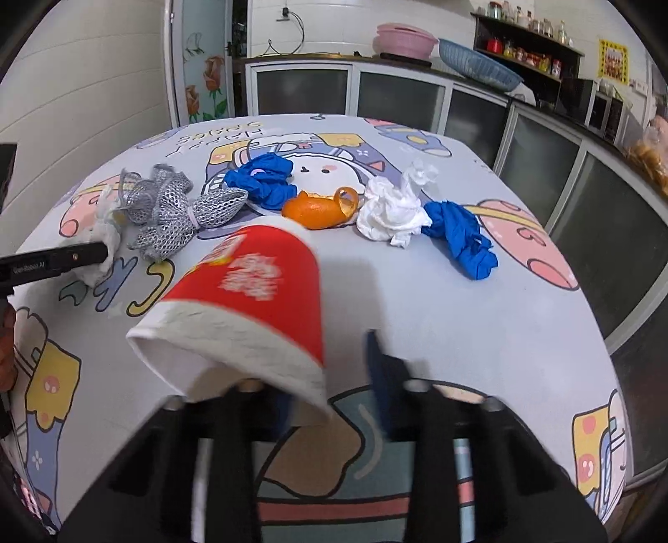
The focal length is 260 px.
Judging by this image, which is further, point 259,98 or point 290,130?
point 259,98

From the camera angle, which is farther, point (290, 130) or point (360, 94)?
point (360, 94)

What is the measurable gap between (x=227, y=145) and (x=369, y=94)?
0.95m

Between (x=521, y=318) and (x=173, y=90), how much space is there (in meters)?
2.25

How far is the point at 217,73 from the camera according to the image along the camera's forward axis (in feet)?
5.09

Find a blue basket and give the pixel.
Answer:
[479, 69]

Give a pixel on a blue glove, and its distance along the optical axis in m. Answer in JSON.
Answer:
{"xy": [262, 179], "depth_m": 0.220}

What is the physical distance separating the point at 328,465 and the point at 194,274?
10.0 centimetres

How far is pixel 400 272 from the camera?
181 mm

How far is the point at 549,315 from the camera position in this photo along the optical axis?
15.5cm

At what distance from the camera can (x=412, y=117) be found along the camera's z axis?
1063 mm

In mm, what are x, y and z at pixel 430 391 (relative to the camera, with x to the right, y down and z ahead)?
(32, 40, 74)

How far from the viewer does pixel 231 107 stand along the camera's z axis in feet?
6.23

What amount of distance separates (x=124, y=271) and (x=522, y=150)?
151.9 cm

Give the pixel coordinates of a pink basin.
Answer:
(405, 40)

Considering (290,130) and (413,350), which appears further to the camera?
(290,130)

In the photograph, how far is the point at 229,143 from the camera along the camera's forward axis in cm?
35.2

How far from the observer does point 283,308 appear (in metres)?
0.09

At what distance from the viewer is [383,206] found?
17.0cm

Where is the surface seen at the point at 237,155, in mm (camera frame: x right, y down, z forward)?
(-137, -164, 319)

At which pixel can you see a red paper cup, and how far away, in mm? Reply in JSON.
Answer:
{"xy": [254, 301], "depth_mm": 83}
